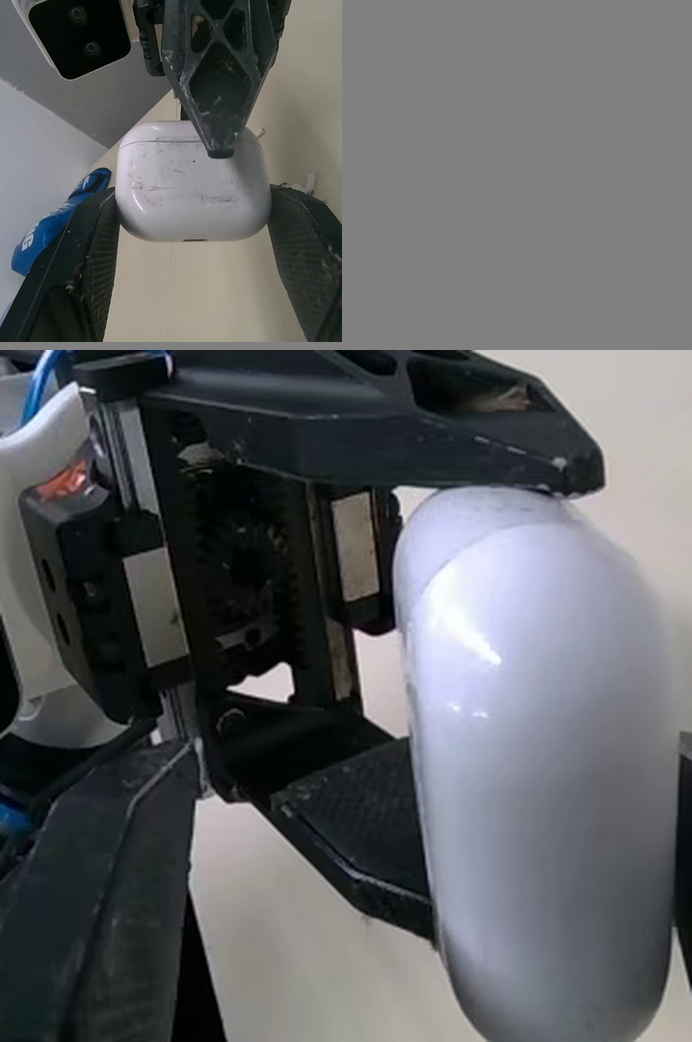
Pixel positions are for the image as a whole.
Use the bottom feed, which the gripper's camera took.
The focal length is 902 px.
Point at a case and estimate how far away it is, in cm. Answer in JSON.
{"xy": [539, 808], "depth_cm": 7.0}
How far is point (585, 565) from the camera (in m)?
0.070
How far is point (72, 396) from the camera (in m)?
0.163
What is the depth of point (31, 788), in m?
0.305
